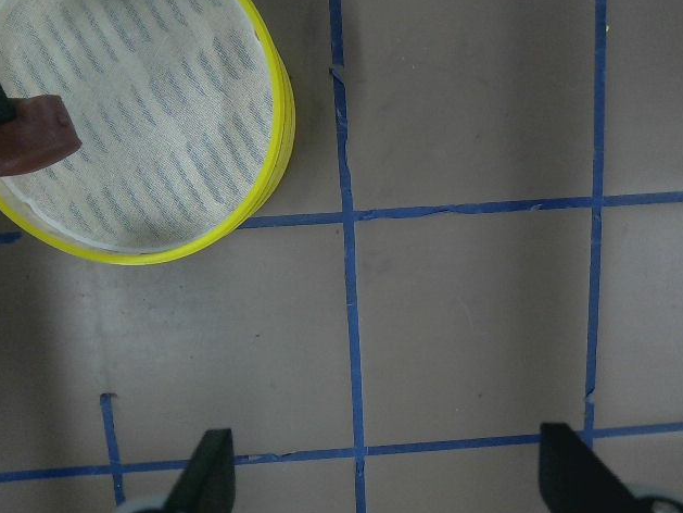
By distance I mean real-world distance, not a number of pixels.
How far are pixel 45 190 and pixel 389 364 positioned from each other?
0.332 metres

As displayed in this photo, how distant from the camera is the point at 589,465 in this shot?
119mm

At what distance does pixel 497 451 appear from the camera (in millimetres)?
518

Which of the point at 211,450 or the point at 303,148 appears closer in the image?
the point at 211,450

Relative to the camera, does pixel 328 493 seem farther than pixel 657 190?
Yes

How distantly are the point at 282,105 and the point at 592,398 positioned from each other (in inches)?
16.53

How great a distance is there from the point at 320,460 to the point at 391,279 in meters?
0.199

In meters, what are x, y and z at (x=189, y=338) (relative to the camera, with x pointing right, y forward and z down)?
(-0.146, 0.488, 0.079)

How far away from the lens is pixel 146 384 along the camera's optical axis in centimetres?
49.5

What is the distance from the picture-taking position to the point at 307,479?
51.7 cm

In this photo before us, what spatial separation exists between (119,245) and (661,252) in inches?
19.26

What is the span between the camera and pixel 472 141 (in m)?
0.463

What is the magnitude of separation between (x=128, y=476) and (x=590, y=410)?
47.4 cm

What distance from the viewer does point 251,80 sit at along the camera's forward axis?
0.365 m

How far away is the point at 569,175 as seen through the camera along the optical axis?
47.1 cm

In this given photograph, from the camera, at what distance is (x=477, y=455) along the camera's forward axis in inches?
20.40

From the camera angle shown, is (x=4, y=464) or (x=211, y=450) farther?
(x=4, y=464)

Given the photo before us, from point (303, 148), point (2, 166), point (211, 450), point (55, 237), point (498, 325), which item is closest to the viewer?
point (211, 450)

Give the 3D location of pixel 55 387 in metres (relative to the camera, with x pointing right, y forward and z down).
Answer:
(-0.278, 0.493, 0.128)

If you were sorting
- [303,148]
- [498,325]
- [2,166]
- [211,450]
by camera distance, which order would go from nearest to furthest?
1. [211,450]
2. [2,166]
3. [303,148]
4. [498,325]

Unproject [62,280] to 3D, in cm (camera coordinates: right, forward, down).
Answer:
(-26.2, 47.5, 2.3)

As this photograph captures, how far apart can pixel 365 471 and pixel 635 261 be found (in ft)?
1.115

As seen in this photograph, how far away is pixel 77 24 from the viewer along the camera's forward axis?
35.8cm
